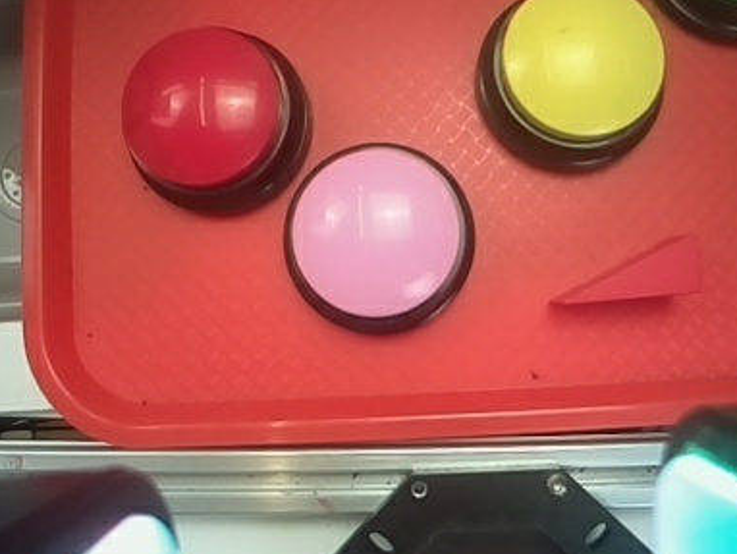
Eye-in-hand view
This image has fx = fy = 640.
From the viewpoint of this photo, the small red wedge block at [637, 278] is 10.6 in away.
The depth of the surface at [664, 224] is 11.5 in.
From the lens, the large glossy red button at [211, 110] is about 10.9 in away.
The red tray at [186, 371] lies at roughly 12.2 in from the camera.
